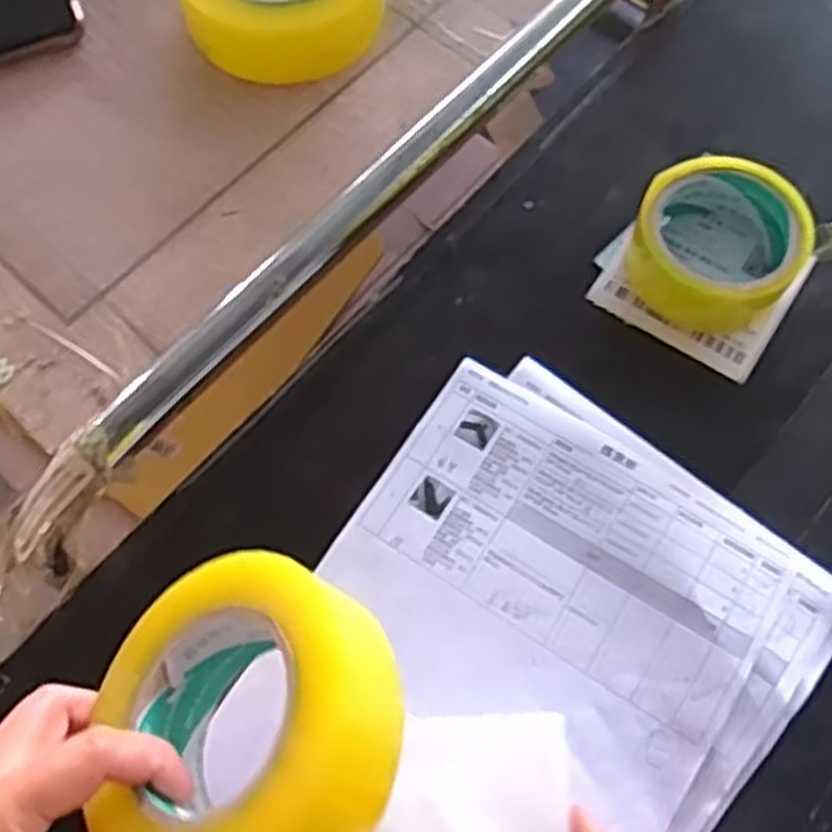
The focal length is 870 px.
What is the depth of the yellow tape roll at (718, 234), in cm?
51.1
